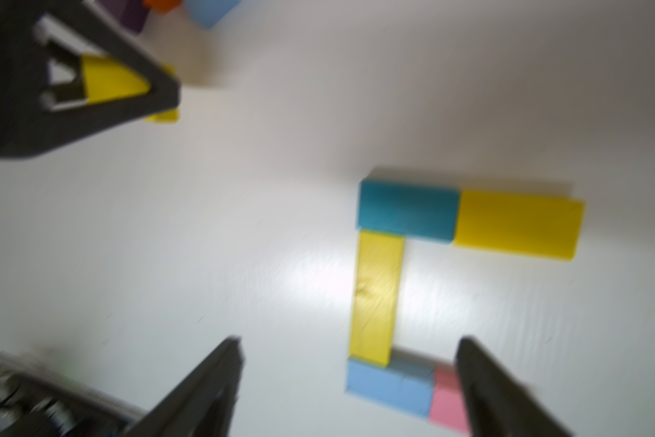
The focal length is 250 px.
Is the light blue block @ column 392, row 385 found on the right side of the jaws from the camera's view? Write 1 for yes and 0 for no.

1

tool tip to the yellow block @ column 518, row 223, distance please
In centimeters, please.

roughly 11.4 centimeters

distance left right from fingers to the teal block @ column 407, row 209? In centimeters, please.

3.8 centimeters to the right

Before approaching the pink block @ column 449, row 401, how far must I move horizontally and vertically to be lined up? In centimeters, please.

6.9 centimeters to the right and 9.1 centimeters down

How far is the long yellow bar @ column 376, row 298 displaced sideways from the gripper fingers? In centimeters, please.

2.1 centimeters to the right

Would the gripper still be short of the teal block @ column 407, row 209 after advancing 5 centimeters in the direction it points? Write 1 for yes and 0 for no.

1

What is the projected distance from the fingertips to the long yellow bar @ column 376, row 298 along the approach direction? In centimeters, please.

roughly 6.7 centimeters

